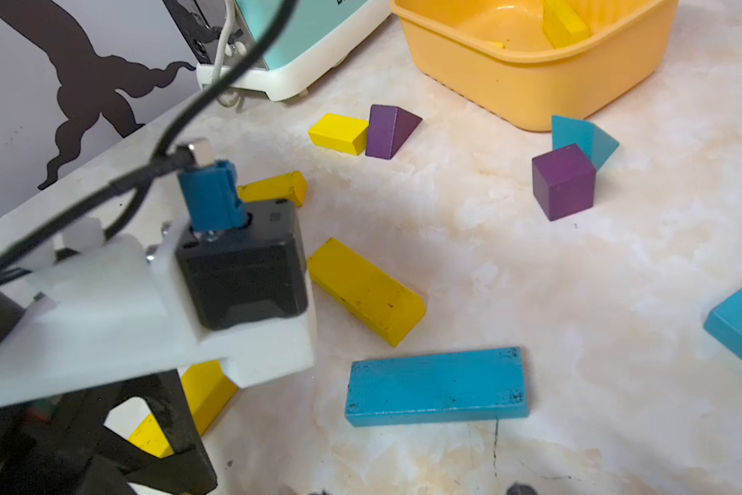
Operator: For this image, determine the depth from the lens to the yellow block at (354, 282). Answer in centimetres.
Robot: approximately 26.1 cm
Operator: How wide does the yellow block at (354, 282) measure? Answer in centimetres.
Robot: approximately 3.1 cm
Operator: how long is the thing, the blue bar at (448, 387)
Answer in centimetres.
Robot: approximately 9.0 cm
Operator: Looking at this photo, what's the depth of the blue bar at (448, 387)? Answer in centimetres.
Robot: approximately 20.3 cm
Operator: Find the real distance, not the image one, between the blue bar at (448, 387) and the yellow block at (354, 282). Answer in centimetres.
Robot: approximately 9.3 cm
